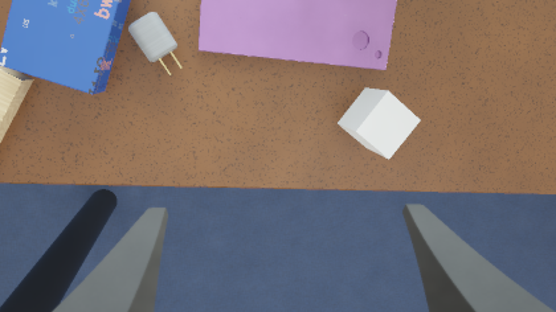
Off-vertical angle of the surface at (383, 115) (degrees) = 90
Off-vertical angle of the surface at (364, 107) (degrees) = 1
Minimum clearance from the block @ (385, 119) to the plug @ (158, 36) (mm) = 182
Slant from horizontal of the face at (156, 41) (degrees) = 1
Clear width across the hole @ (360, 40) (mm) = 20
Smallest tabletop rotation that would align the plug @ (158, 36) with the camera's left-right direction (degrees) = 59
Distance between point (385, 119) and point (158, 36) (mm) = 239
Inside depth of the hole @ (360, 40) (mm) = 4
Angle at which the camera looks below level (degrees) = 70
